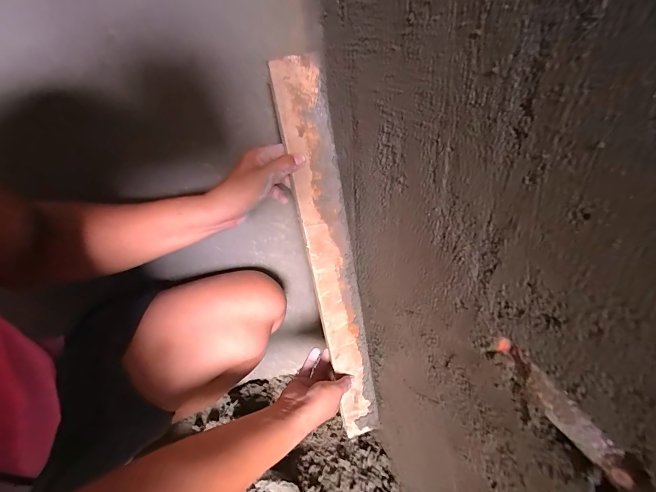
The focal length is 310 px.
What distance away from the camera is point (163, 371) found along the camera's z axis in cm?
41.0

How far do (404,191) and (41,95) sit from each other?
485mm

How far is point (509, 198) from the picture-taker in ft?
0.624

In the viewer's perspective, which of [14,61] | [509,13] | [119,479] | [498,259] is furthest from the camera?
[14,61]

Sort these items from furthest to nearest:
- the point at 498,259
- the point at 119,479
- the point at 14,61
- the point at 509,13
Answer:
the point at 14,61 > the point at 119,479 > the point at 498,259 > the point at 509,13

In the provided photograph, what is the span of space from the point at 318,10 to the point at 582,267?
451 mm

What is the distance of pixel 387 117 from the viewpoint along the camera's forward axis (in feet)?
1.019

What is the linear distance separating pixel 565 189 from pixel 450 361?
0.201 meters

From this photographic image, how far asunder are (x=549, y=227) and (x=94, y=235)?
44.0 centimetres

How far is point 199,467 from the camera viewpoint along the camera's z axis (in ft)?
0.994

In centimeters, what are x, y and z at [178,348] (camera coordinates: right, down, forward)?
(-20.2, 13.8, 41.7)

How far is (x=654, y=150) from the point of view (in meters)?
0.121

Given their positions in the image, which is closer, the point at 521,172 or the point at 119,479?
the point at 521,172

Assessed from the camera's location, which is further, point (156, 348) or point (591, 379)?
point (156, 348)

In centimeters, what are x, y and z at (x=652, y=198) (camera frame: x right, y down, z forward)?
(13.1, -1.9, 12.6)

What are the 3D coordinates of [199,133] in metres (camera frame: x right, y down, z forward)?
(-0.190, -0.167, 0.458)

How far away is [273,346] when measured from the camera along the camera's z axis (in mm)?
696

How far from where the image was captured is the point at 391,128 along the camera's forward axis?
1.010 ft

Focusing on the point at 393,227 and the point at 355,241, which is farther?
the point at 355,241

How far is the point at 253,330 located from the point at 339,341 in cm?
13.8

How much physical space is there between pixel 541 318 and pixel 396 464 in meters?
0.480

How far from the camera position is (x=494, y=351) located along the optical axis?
241 millimetres

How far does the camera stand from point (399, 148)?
0.994ft
